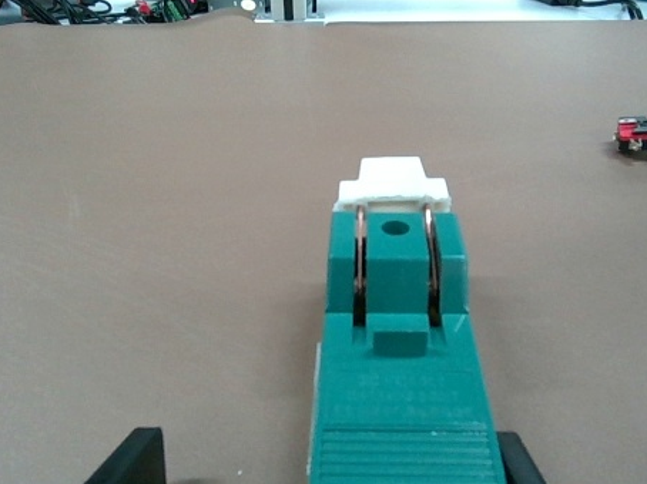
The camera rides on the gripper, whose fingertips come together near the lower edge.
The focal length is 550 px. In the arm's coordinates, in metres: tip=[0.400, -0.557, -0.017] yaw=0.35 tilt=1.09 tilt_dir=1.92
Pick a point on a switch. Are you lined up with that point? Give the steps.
Switch: at (398, 434)
Where the gripper would land if lowered straight down: (326, 462)
Gap right in the image: about 0.018 m
Gap up in the image: about -0.020 m (as if seen from straight overhead; perspective puts the point's pixel above the landing spot)
Image right, in the arm's axes = (cos(yaw), sin(yaw)) = (cos(0.35), sin(0.35)) = (0.939, 0.343)
Image up, in the arm's axes = (-sin(yaw), cos(yaw)) = (-0.343, 0.939)
Move = gap right * image right + gap up * image up = 0.018 * (0.939, 0.343) + (-0.020) * (-0.343, 0.939) = (0.024, -0.013) m
Goal = tip + move = (0.400, -0.557) + (0.024, -0.013) = (0.424, -0.570) m
Length of the move = sqrt(0.024^2 + (-0.013)^2) = 0.027 m
Lined up (within 0.02 m)? 0.027 >= 0.02, so no
